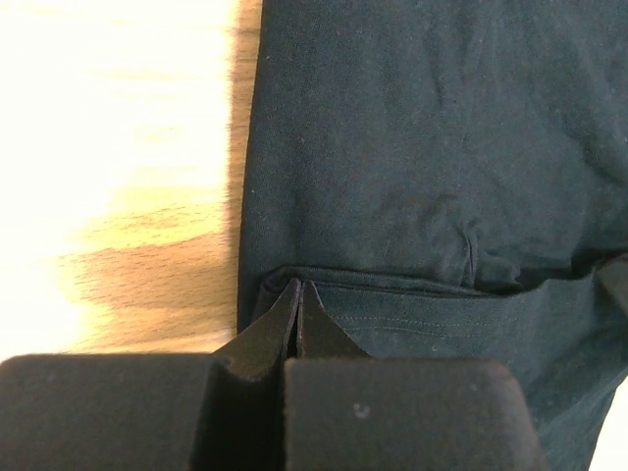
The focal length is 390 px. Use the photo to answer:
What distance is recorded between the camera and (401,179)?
0.518 ft

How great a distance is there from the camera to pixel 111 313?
0.424ft

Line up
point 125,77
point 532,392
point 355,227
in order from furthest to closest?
point 532,392 → point 355,227 → point 125,77

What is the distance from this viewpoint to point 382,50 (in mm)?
137

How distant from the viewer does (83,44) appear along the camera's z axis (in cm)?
10.5

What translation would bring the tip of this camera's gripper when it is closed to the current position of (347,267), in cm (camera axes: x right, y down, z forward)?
(1.9, -0.8, 0.8)

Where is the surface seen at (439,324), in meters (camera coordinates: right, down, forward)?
(0.057, 0.039, 0.179)

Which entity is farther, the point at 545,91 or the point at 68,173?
the point at 545,91

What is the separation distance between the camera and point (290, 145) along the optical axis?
0.13m

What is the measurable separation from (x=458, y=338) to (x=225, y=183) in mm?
134

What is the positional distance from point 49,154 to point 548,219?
219 mm

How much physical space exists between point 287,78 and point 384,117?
0.135ft

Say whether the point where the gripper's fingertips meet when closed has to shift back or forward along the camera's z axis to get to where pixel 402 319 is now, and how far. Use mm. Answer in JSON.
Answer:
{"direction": "forward", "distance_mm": 22}

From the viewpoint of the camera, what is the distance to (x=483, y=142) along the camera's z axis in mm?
170

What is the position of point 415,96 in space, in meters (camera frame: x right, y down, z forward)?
(0.039, -0.056, 0.149)

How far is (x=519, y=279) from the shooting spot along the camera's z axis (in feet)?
0.66

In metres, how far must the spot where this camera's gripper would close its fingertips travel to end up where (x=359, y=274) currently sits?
0.03

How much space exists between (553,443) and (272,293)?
0.827 feet

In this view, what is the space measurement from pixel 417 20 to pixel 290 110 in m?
0.06

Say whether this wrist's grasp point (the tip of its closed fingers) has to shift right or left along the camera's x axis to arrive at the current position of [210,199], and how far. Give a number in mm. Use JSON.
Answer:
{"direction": "left", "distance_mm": 30}

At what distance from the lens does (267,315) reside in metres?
0.11

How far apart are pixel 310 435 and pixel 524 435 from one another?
0.02 meters

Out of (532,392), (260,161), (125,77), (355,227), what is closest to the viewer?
(125,77)

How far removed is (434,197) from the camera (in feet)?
0.55

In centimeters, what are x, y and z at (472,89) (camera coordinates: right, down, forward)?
(6.5, -6.3, 15.9)
